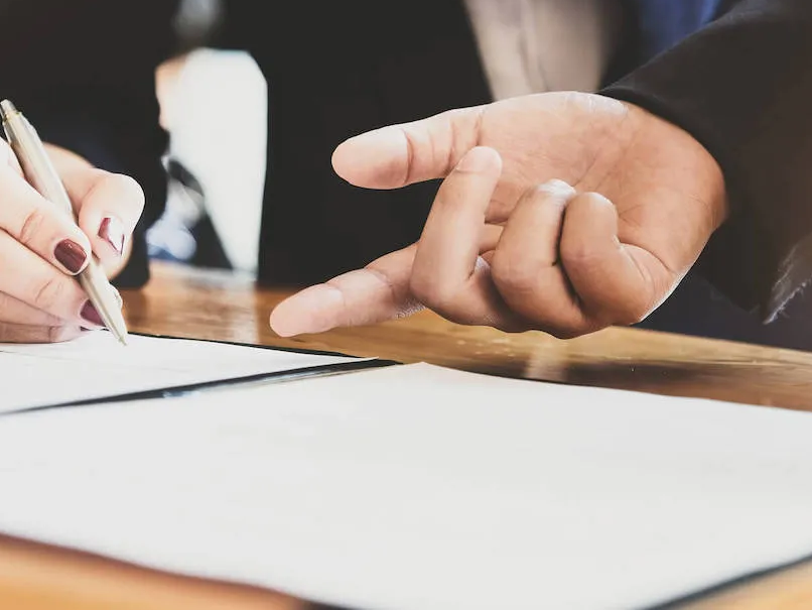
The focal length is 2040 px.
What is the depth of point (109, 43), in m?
1.16
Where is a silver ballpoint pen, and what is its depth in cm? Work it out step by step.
Location: (61, 200)
Opposite edges: (2, 100), (126, 343)
Apparent span = sqrt((126 - 2)^2 + (343 - 100)^2) = 273 px
Actual span: about 11.5 cm
Depth = focal length * actual span / apparent span = 2040 * 11.5 / 273 = 85.9 cm
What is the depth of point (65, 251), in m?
0.81
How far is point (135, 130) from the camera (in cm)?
112.3
